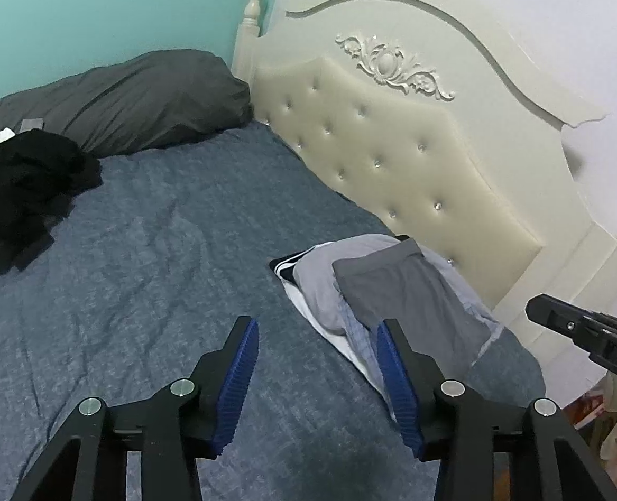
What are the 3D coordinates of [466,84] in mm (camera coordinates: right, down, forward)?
(330, -347, 568)

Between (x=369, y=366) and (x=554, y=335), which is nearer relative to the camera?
(x=369, y=366)

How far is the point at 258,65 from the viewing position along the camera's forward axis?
42.30 inches

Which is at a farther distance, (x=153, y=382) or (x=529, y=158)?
(x=529, y=158)

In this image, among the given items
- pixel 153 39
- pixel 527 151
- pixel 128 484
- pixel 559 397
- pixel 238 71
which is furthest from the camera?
pixel 238 71

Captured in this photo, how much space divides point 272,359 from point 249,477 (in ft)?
0.675

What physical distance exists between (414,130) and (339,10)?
16.68 inches

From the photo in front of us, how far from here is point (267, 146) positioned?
40.29 inches

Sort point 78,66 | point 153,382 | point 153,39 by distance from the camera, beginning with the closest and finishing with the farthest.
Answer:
1. point 153,382
2. point 78,66
3. point 153,39

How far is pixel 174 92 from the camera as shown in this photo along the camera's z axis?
2.783ft

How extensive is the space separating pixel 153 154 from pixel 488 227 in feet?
3.036

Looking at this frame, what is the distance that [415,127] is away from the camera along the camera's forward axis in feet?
2.260

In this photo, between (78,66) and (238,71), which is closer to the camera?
(78,66)

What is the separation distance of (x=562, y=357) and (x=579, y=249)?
0.330 m

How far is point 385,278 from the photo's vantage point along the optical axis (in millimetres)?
529

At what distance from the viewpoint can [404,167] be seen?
29.26 inches

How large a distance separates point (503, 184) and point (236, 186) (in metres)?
0.664

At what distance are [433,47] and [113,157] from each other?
0.909m

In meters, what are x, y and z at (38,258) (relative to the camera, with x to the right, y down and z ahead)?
(-0.576, 0.022, 0.522)

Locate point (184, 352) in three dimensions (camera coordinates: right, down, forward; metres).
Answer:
(-0.206, 0.169, 0.497)

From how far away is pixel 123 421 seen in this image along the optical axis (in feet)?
0.224

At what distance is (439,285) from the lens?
533 mm

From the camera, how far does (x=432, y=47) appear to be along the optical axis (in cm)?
58.7
